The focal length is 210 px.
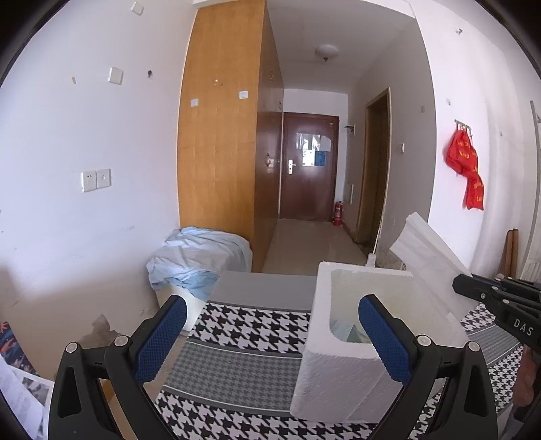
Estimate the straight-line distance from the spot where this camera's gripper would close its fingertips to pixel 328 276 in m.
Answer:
0.152

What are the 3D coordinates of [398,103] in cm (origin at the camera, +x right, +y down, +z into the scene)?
(122.7, -128.9, 144.0)

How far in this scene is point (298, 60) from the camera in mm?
2071

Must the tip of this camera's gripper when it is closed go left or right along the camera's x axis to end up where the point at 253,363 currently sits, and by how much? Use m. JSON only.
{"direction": "left", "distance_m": 0.030}

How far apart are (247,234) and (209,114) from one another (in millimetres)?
912

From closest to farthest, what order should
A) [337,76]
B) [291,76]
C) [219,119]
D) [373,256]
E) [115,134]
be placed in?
[373,256]
[115,134]
[219,119]
[337,76]
[291,76]

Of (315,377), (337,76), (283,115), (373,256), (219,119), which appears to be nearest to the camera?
(315,377)

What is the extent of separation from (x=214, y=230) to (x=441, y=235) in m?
1.755

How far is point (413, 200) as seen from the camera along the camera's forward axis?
1.414 meters

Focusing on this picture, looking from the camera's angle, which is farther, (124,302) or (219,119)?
(219,119)

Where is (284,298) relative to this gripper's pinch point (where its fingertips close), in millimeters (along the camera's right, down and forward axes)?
(29, 112, 350)

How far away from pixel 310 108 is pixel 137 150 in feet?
10.994

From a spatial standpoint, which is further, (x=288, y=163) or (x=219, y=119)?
(x=288, y=163)

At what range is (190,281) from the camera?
41.48 inches

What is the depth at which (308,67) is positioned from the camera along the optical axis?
2255mm

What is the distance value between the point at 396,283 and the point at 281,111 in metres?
3.570

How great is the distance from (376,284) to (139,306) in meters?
1.264

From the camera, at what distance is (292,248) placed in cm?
267.0

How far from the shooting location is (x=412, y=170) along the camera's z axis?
139.0 centimetres

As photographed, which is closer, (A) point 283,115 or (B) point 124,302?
(B) point 124,302

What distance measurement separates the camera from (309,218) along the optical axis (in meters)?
3.949

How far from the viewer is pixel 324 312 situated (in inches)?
7.61

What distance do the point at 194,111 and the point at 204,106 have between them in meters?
0.082

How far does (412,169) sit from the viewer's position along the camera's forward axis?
1.399 m

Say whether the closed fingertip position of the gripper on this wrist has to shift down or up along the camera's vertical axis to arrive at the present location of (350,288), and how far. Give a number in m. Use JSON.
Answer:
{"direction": "down", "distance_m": 0.042}

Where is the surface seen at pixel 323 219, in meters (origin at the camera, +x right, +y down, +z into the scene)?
(0.981, -0.321, 3.931)

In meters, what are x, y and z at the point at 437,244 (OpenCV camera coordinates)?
(0.170, 0.009, 0.165)
